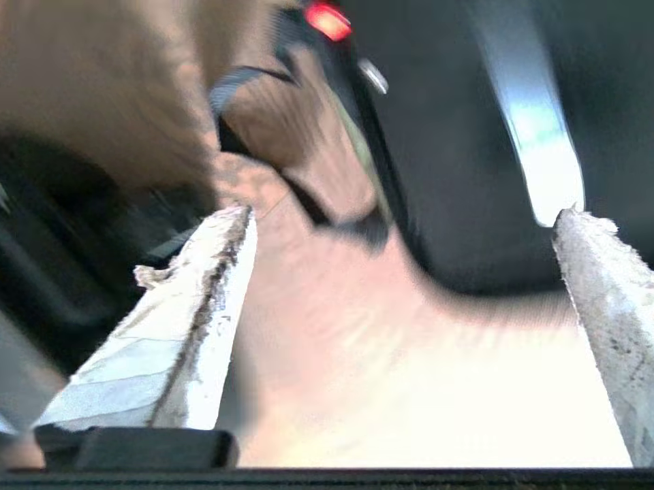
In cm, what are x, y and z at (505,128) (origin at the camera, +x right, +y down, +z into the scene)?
(9.2, -6.0, 22.1)

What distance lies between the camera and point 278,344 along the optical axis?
0.545m

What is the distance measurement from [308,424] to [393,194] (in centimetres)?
40.8

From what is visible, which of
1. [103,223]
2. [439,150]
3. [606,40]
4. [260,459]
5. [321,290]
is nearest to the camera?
[606,40]

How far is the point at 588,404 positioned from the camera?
15.57 inches

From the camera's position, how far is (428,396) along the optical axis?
47.2cm

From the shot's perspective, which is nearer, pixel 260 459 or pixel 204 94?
pixel 204 94

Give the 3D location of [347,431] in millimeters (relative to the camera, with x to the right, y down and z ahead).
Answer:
(25, 232, 546)

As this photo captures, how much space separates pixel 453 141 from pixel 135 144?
1.408 ft

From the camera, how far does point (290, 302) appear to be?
0.515 m

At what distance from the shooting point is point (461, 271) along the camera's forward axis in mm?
259

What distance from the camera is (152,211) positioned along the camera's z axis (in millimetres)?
431

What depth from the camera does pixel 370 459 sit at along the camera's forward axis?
546 millimetres

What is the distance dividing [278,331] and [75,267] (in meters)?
0.249

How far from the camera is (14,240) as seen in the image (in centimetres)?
32.4

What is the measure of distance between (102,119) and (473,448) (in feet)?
1.886

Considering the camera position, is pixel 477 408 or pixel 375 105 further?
pixel 477 408

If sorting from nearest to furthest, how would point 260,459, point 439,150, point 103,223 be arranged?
point 439,150
point 103,223
point 260,459

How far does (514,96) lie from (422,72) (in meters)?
0.051

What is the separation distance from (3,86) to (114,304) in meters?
0.460

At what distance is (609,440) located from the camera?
39.8cm

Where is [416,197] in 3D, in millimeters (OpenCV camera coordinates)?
(53, -28, 258)

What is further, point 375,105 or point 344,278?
point 344,278
